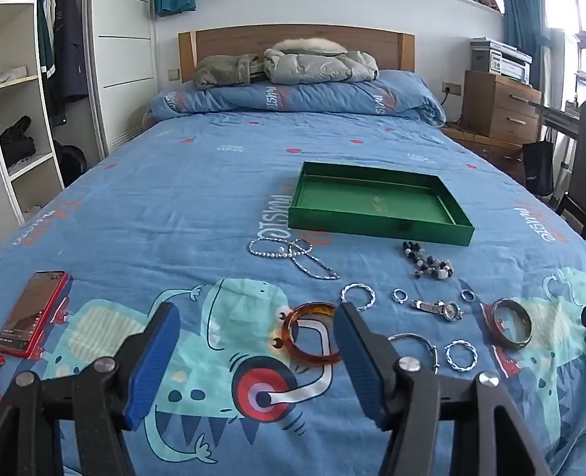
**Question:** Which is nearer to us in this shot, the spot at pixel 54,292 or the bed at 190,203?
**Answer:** The spot at pixel 54,292

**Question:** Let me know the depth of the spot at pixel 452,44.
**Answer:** Approx. 1506 mm

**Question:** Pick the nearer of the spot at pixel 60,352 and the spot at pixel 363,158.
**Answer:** The spot at pixel 60,352

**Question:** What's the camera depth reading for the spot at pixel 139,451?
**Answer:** Approx. 173 mm

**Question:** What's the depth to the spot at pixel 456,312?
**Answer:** Approx. 298 mm

